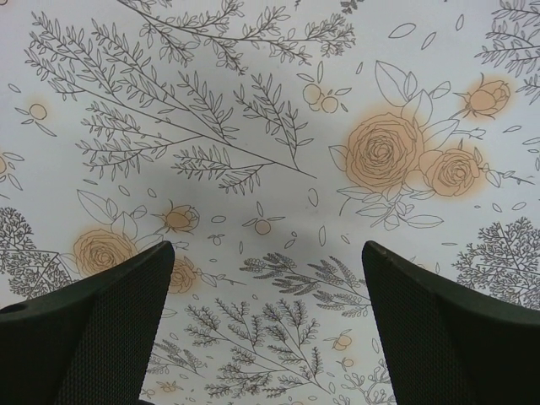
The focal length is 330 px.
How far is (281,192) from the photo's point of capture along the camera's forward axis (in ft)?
0.599

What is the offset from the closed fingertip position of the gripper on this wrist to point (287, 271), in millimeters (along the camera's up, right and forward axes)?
(-20, 12, 52)

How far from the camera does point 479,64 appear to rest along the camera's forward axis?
0.157m

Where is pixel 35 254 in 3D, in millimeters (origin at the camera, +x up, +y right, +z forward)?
(-29, -143, 199)

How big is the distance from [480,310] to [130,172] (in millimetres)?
168

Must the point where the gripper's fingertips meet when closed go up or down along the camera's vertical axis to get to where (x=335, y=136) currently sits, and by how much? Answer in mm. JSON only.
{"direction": "up", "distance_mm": 55}

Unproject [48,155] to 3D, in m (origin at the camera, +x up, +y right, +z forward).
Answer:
(0.027, -0.120, 0.177)

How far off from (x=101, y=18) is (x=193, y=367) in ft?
0.711

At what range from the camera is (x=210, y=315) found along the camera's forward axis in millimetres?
214

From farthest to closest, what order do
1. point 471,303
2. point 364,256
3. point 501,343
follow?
point 364,256 → point 471,303 → point 501,343

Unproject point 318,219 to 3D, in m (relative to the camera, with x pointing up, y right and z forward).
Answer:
(-0.008, 0.027, 0.188)

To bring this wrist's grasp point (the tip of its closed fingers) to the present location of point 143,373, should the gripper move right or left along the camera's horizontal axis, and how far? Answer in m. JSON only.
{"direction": "left", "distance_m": 0.043}

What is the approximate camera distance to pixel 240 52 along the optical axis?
15.7cm

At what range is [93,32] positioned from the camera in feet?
0.507

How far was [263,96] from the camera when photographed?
164 millimetres

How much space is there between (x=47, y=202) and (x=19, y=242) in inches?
1.39

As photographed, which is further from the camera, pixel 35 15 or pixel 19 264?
pixel 19 264

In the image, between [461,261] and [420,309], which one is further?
[461,261]

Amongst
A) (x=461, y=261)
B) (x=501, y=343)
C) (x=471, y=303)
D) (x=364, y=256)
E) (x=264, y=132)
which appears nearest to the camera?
(x=501, y=343)

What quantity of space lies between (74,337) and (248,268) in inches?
5.11

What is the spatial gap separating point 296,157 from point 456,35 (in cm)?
9.3

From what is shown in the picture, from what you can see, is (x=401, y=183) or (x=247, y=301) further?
(x=247, y=301)

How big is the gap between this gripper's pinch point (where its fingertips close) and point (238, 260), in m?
0.054

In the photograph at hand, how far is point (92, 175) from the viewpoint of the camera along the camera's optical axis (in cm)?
18.1

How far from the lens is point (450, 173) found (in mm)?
177

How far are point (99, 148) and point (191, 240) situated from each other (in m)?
0.071

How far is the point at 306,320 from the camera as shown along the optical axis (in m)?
0.215
